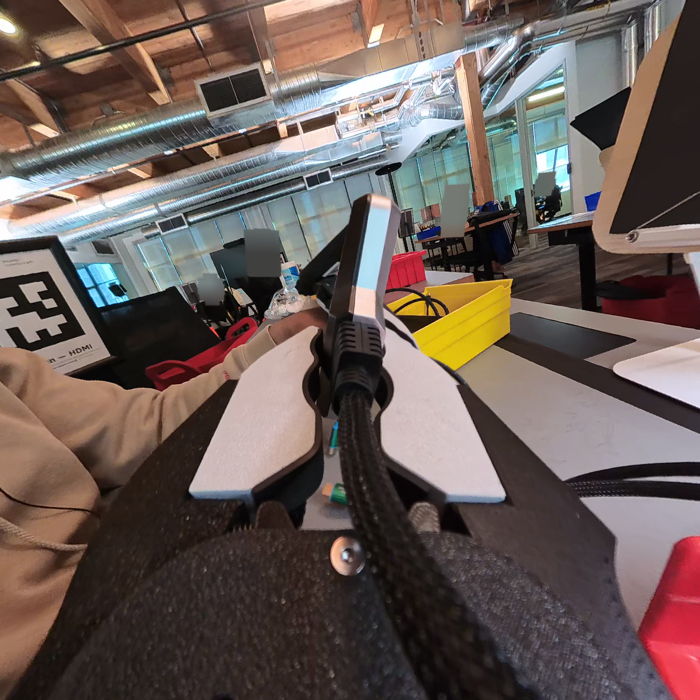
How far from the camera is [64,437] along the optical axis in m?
0.36

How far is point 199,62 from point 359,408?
4896 mm

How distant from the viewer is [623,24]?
3.45 meters

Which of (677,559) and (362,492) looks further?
(677,559)

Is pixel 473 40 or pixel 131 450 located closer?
pixel 131 450

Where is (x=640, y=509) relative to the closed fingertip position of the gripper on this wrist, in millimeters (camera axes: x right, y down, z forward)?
(215, 125, 72)

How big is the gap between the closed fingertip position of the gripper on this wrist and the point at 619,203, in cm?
40.6

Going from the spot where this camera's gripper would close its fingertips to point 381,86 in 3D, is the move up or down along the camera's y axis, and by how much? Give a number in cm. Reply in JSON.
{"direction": "up", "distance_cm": 304.6}

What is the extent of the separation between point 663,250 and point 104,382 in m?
0.71

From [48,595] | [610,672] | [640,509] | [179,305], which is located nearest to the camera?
[610,672]

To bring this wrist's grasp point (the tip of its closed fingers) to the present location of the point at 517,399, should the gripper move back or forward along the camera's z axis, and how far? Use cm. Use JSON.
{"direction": "forward", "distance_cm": 23.3}

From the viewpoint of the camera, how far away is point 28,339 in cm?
61.2

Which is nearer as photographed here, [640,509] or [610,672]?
[610,672]

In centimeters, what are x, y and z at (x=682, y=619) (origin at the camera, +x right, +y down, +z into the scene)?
(12.9, 10.4, 11.4)

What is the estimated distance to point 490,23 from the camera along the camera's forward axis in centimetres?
324.5

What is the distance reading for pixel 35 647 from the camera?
0.721 feet

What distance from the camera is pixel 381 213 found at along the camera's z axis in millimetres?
106

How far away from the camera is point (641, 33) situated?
3457mm

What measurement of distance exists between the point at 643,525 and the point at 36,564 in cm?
50.5

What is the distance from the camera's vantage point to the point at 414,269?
104.9 cm

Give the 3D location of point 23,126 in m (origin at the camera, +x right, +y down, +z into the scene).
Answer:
(-3.517, -2.410, 3.164)

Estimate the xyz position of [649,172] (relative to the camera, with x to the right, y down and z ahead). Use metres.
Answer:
(0.318, -0.188, 0.312)

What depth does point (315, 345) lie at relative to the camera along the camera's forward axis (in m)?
0.12

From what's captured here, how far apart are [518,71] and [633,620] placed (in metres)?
6.57

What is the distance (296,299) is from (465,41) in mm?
4042

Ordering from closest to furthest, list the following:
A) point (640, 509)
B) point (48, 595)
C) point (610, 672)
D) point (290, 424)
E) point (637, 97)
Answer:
1. point (610, 672)
2. point (290, 424)
3. point (640, 509)
4. point (48, 595)
5. point (637, 97)

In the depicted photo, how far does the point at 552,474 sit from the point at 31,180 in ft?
16.07
